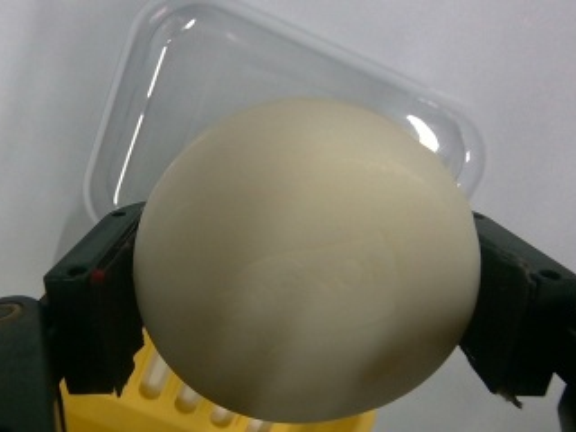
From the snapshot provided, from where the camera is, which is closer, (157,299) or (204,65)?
(157,299)

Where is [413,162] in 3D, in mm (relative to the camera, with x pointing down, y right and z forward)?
(-9, 21, 69)

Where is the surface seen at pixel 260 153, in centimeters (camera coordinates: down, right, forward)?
(-1.0, -0.5, 6.5)

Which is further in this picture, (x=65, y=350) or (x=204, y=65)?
(x=204, y=65)

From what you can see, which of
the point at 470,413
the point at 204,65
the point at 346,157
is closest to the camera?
the point at 346,157

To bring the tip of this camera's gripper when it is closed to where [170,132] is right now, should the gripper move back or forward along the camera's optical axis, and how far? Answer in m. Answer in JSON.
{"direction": "forward", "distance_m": 0.039}

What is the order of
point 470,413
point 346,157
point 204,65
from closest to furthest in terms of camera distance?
point 346,157 < point 204,65 < point 470,413

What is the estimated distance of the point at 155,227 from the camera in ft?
0.229

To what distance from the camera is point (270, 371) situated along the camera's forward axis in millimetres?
70

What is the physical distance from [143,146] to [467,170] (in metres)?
0.130

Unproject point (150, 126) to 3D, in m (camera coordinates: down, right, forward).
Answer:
(-0.036, -0.055, 0.152)

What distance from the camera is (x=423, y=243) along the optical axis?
0.224 feet

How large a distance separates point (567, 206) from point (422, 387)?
100mm

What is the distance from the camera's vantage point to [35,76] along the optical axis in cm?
14.6

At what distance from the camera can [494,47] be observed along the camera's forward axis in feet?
0.486

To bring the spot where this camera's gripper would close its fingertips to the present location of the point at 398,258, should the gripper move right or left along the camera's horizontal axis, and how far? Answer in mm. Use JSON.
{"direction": "right", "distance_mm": 18}

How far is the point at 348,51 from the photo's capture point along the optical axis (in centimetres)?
14.7

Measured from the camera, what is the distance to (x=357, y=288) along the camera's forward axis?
0.219 ft

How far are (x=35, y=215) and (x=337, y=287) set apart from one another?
0.499 feet

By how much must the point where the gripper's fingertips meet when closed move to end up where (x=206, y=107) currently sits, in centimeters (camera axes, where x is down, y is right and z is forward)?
(-5.0, -3.2, 3.7)

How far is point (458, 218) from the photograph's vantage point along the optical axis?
2.80 inches

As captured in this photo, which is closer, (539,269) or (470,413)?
(539,269)

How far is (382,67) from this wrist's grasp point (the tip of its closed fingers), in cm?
8.0

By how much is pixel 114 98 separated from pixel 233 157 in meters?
0.107

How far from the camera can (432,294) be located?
0.230 ft

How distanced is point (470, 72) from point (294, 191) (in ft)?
0.393

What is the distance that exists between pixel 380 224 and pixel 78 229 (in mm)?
144
